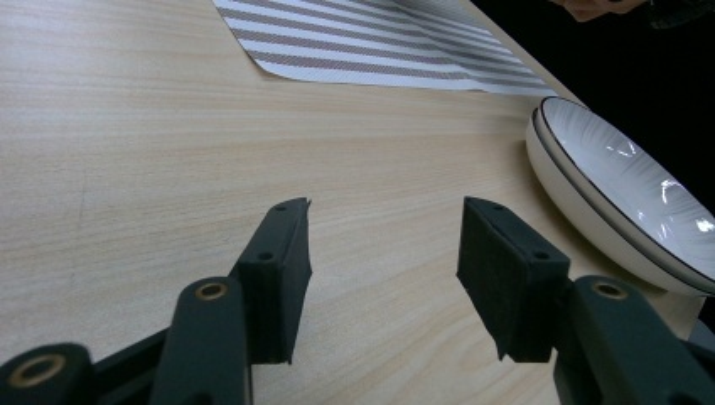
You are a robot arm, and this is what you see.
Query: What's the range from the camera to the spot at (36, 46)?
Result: 145 mm
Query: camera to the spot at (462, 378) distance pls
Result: 141 mm
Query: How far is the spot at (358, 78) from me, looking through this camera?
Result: 253 mm
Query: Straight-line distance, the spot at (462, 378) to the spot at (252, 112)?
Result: 151 mm
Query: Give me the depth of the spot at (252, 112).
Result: 181 mm
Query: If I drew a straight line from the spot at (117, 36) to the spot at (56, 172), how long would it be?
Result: 87 mm
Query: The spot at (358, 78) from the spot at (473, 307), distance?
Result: 168 mm
